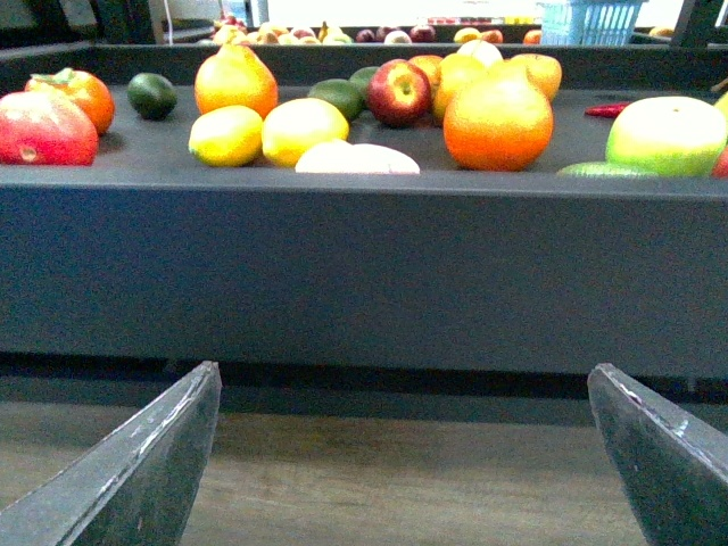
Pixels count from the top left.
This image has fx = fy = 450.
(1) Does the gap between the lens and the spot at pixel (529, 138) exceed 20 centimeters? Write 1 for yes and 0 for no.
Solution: 1
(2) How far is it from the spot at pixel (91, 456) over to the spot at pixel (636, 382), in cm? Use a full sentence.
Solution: The direct distance between the spot at pixel (91, 456) and the spot at pixel (636, 382) works out to 9.8 centimeters.
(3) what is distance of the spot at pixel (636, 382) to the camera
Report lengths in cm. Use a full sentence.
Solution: The z-distance from the camera to the spot at pixel (636, 382) is 8.9 centimeters.
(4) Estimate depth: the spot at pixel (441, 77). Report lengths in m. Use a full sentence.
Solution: The z-distance from the camera to the spot at pixel (441, 77) is 0.552 meters.
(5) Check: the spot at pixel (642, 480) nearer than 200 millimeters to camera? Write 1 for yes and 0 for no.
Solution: 1
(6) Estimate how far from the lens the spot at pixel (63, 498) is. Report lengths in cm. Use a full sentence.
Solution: Along the camera's viewing axis, the spot at pixel (63, 498) is 6.1 centimeters out.
